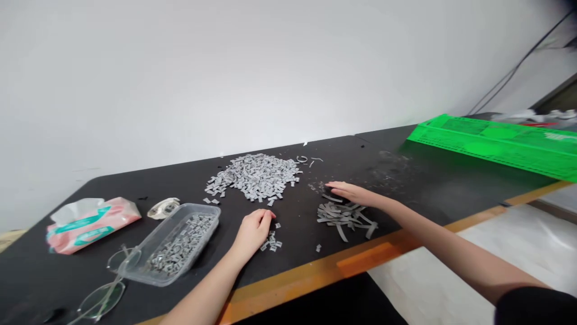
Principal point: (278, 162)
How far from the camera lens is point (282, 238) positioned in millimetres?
324

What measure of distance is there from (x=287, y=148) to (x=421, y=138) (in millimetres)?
672

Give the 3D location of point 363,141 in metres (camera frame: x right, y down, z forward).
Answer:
(0.432, -0.139, 0.722)

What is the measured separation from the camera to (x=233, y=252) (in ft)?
0.88

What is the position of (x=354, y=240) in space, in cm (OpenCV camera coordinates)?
(16.8, 23.1, 31.4)

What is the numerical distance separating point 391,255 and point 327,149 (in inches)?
19.53

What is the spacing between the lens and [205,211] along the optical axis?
37.6 cm

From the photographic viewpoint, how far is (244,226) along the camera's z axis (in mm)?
303

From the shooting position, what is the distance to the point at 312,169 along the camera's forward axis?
539 millimetres

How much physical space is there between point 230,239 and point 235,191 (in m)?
0.17

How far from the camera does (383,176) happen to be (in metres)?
0.49

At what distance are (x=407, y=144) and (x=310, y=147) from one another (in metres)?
0.50

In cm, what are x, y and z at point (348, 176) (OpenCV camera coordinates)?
(24.1, 6.8, 49.1)

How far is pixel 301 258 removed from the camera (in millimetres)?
289

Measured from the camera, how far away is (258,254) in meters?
0.30

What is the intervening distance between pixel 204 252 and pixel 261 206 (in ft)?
0.59

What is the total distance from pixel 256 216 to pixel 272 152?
15.78 inches

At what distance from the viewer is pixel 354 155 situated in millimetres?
598
